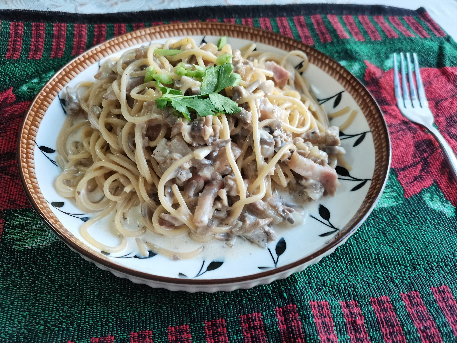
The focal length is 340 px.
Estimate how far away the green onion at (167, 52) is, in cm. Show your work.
Edges: (153, 51), (181, 51)
Physical size ≈ 1.9 cm
Size in the image = 181 - 153 = 28 px
Distance = focal length · physical size / size in the image = 340 · 1.9 / 28 = 23.1 cm
